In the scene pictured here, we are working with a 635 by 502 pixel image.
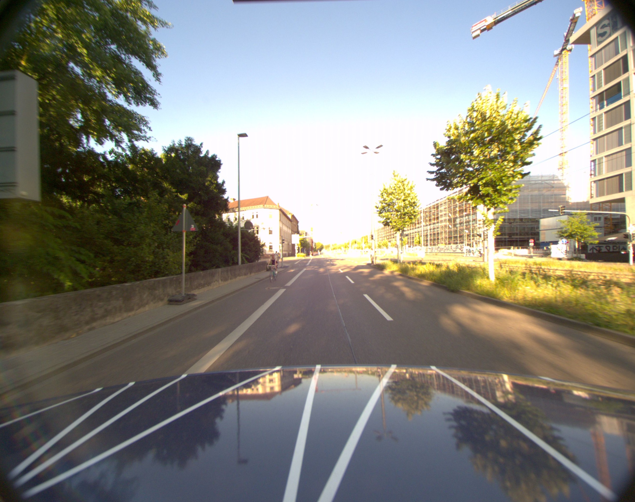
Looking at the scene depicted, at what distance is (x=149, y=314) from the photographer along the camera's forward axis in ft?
19.2

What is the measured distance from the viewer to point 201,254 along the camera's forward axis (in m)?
11.3

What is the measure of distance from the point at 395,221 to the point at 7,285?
58.4ft

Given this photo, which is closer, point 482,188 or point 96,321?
point 96,321

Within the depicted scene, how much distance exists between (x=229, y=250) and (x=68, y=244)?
25.0ft

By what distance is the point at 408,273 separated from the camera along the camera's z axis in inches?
478

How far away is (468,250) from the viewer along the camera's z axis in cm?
5177

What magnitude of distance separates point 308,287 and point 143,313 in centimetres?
621

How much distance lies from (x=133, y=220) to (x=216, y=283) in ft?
12.2

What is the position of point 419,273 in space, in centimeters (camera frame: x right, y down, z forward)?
(524, 104, 1163)

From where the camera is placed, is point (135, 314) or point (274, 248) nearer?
point (135, 314)

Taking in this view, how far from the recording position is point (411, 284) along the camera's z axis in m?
10.3

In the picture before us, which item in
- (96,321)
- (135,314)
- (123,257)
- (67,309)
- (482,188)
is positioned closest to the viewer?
(67,309)

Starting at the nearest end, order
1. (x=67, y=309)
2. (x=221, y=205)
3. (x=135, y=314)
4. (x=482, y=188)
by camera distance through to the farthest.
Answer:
(x=67, y=309), (x=135, y=314), (x=482, y=188), (x=221, y=205)

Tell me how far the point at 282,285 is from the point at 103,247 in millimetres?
6789

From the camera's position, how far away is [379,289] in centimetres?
943

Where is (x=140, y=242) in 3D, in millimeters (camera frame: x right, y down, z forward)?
(-5683, -338, 7089)

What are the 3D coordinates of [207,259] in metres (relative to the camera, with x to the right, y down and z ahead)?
(-5.84, 0.33, 11.67)

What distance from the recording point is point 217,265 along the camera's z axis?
1243 centimetres

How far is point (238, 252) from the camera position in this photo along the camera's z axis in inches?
634

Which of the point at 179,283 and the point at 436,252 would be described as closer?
the point at 179,283

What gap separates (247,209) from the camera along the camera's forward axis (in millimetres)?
54435

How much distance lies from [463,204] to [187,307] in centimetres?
1016
